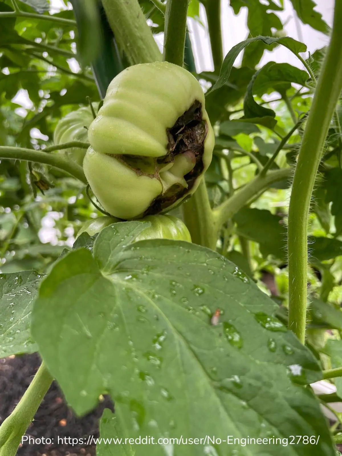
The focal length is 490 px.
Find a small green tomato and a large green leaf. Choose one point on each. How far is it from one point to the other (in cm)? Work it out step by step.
Small green tomato: pixel (148, 141), depth ≈ 19.5 cm
Large green leaf: pixel (243, 44), depth ≈ 19.9 cm
Offset in the image plane ≈ 5.5 cm
Depth offset = 19.9 - 19.5 = 0.4 cm
Total distance = sqrt(offset in the image plane^2 + depth offset^2) = sqrt(5.5^2 + 0.4^2) = 5.5 cm
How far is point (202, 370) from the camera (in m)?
0.147
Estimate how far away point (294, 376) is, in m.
0.151
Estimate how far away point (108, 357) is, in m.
0.143
